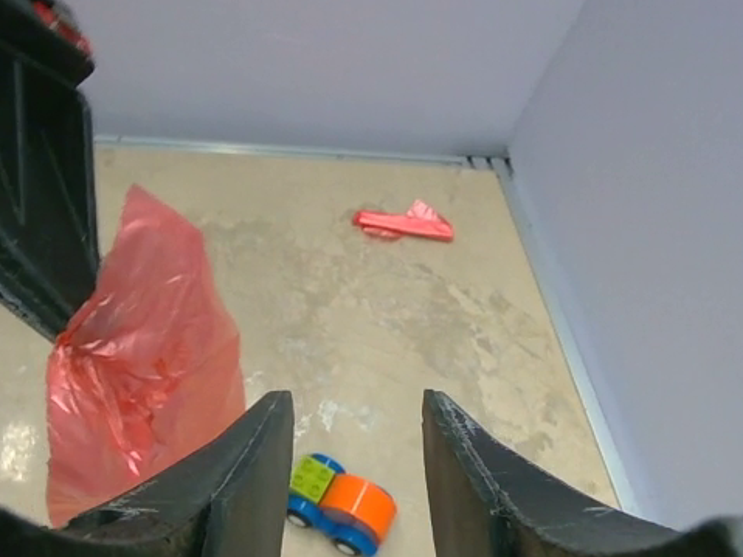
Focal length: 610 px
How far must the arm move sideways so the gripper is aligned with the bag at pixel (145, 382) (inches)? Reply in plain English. Around 2.3 inches to the left.
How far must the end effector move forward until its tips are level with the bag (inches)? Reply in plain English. 0.6 inches ahead.
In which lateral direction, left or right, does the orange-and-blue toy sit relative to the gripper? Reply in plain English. Left!
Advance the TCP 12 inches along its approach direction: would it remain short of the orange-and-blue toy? no
